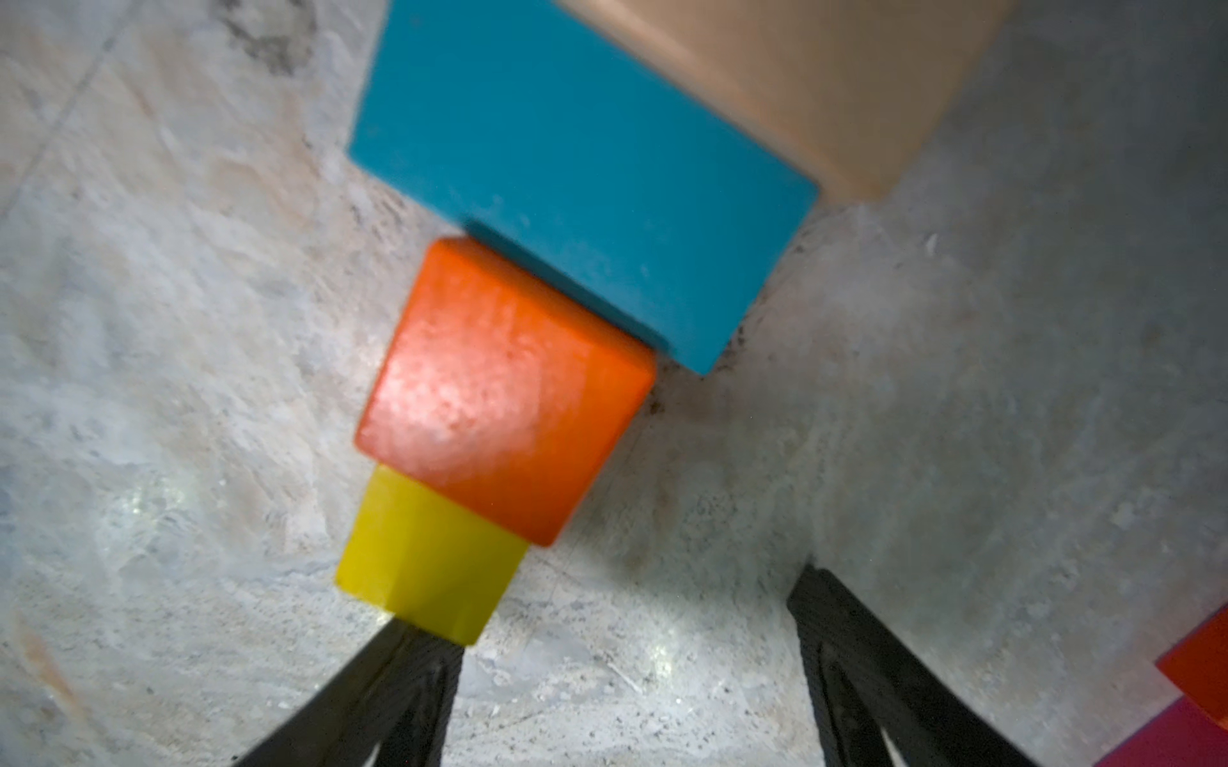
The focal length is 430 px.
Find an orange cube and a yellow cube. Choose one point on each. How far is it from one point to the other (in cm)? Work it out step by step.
Orange cube: pixel (497, 392), depth ~ 5.7 cm
Yellow cube: pixel (425, 557), depth ~ 7.2 cm
Offset in the image plane ~ 3.1 cm
Depth offset = 7.2 - 5.7 = 1.5 cm
Straight-line distance = sqrt(offset in the image plane**2 + depth offset**2) = sqrt(3.1**2 + 1.5**2) = 3.4 cm
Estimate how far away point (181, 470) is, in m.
0.091
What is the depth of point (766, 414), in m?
0.087
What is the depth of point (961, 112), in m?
0.073
